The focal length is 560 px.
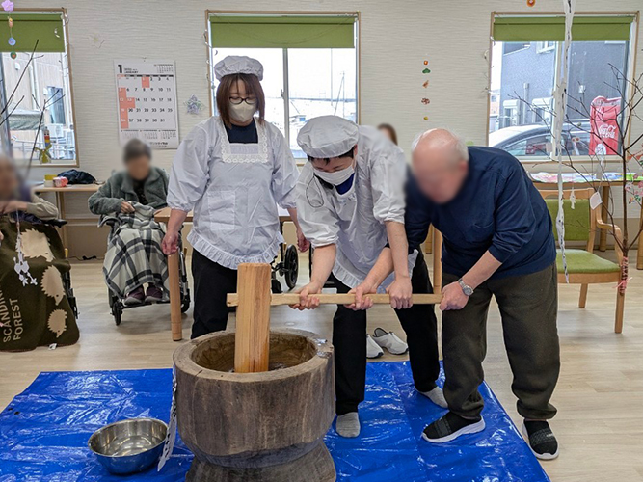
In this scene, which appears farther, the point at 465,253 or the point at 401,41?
the point at 401,41

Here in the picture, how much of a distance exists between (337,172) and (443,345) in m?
0.74

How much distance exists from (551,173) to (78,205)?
381 centimetres

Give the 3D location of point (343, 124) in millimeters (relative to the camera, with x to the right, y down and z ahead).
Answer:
(59, -308, 1489)

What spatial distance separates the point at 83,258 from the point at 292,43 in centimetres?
244

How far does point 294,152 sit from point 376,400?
1.34 metres

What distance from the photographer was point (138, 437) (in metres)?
1.95

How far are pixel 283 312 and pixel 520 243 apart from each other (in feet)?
7.12

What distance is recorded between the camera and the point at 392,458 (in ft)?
6.14

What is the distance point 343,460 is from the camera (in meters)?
1.88

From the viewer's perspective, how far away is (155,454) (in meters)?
1.82

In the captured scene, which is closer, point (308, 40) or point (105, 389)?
point (105, 389)

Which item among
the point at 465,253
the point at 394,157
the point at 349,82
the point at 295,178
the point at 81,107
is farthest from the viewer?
the point at 349,82

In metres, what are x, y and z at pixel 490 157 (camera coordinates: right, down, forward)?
(0.48, -0.24, 1.60)

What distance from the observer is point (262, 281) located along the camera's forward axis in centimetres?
155

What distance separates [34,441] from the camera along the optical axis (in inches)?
76.9

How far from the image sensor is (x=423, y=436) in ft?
6.53

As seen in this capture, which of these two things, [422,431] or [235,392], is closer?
[235,392]

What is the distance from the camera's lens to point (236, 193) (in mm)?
2120

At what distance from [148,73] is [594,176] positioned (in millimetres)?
4762

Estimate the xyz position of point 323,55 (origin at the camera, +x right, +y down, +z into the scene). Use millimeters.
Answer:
(5, -487, 1475)

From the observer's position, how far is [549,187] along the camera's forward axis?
14.9ft

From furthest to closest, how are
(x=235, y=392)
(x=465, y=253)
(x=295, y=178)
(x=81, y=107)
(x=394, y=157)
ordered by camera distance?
(x=295, y=178) > (x=465, y=253) > (x=235, y=392) > (x=81, y=107) > (x=394, y=157)
